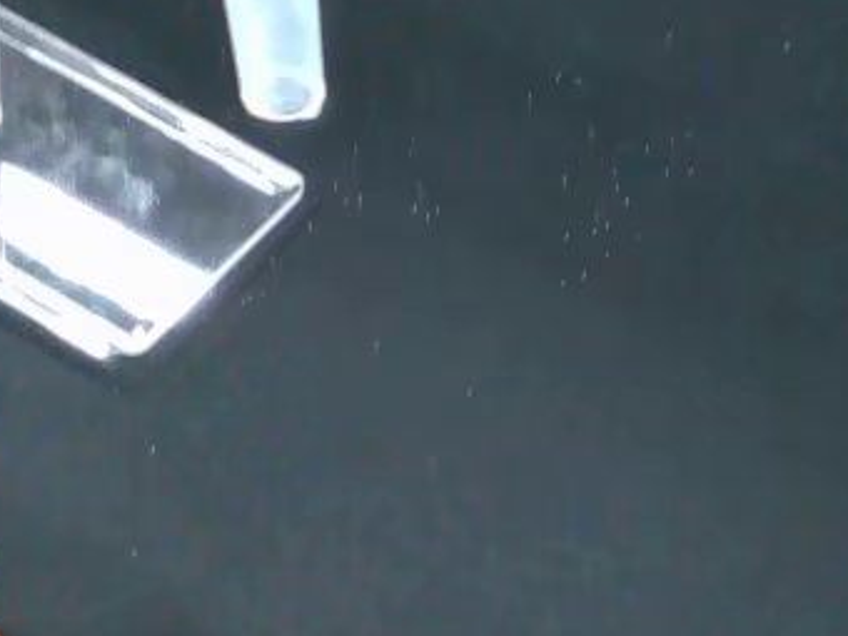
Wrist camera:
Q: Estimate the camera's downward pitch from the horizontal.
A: about 49 deg
